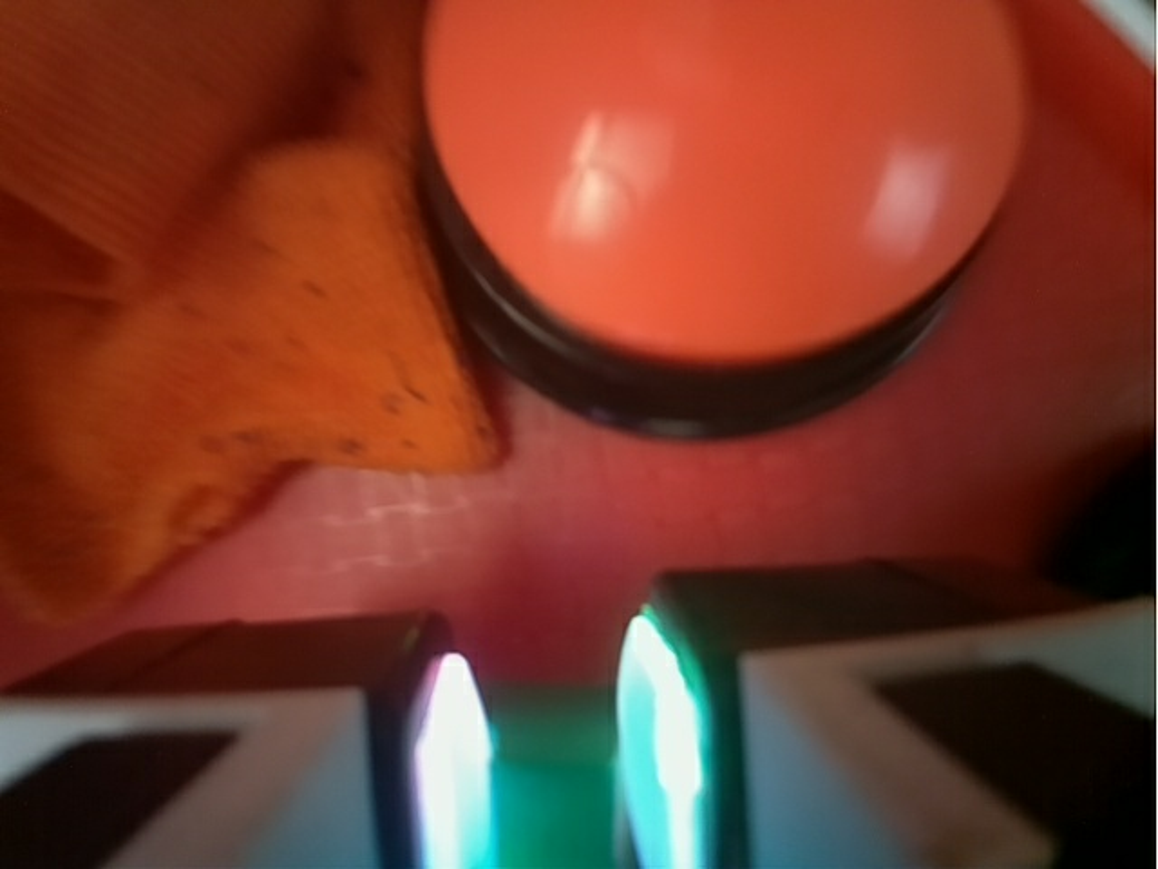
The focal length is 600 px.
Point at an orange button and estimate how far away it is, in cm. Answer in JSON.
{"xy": [726, 165], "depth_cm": 6.3}
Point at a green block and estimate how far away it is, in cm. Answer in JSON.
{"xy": [552, 790], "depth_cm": 9.4}
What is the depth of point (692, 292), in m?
0.066
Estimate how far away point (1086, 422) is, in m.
0.092
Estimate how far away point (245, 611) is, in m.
0.108
